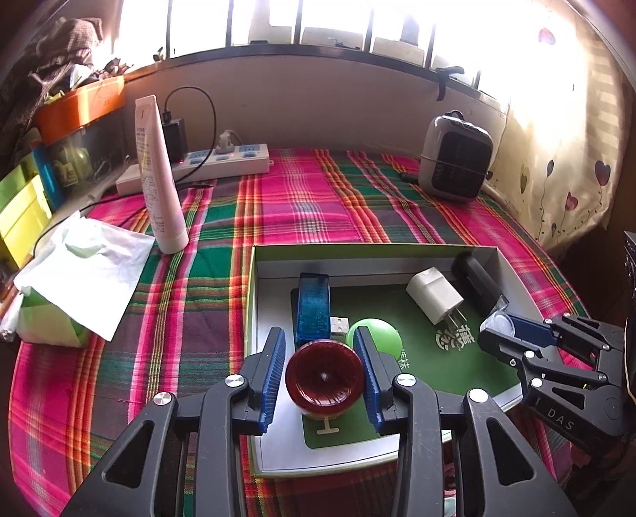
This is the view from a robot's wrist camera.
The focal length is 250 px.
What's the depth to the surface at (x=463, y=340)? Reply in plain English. Estimated at 16.9 cm.
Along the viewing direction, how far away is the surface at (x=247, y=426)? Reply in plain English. 6.3 cm or so.
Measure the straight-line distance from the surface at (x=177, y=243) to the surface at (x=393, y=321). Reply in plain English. That's roughly 20.3 cm.
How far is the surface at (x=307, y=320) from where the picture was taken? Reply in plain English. Somewhere near 15.5 cm.
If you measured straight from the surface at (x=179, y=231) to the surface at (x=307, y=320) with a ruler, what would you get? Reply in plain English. Around 14.7 cm.
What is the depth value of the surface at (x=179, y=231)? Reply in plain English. Roughly 20.0 cm from the viewpoint.
